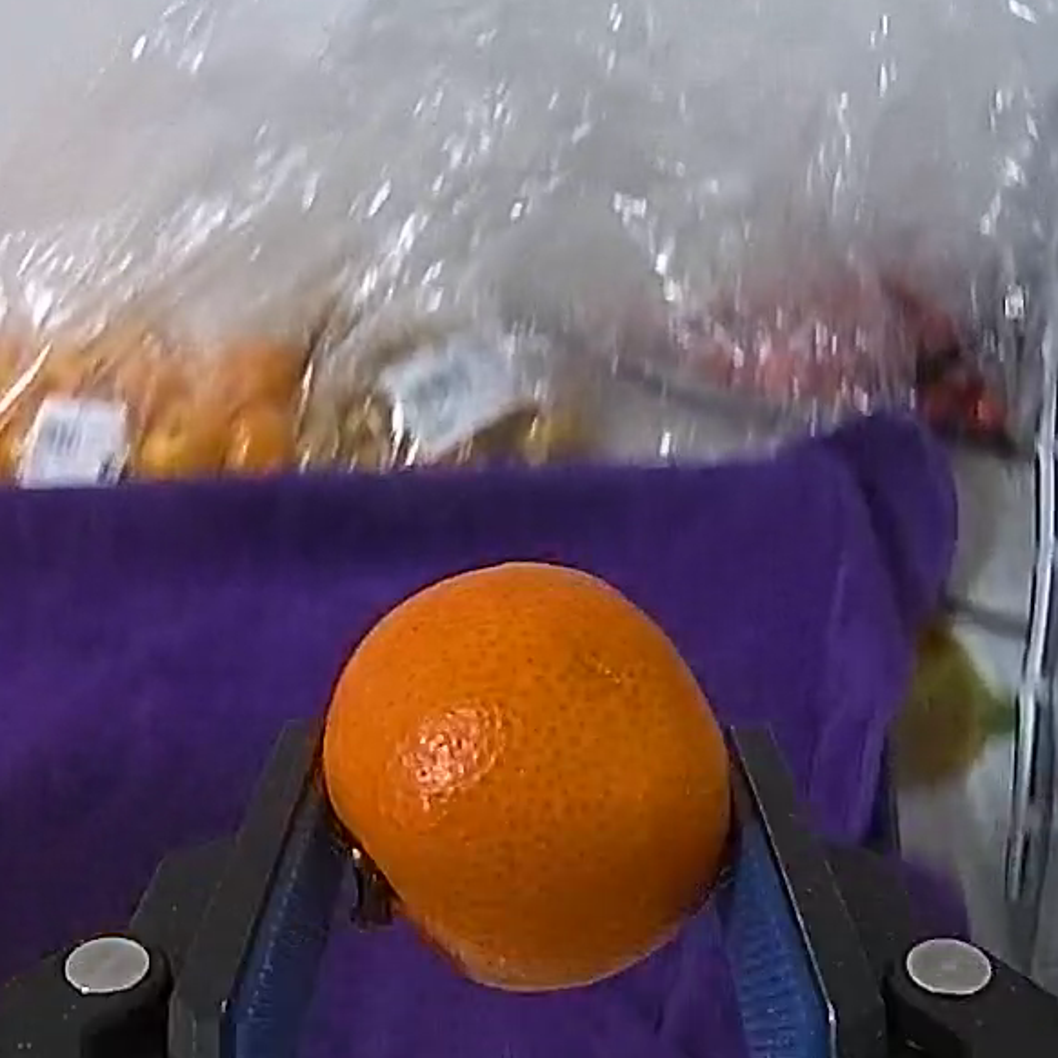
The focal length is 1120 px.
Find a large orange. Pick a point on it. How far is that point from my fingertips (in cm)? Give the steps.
Where the fingertips would meet: at (535, 777), depth ≈ 12.9 cm
Large orange: at (520, 744), depth ≈ 9.7 cm
Ahead = object depth − fingertip depth = 9.7 − 12.9 = -3.2 cm
Right of the fingertips ≈ -0.2 cm
Down from the fingertips ≈ -1.2 cm
Distance = √(ahead² + right² + down²) = √((-3.2)² + (-0.2)² + (-1.2)²) = 3.4 cm
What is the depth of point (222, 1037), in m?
0.069
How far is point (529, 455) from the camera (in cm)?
38.1
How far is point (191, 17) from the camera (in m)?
0.336
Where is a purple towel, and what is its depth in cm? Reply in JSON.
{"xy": [55, 688], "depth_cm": 34.5}
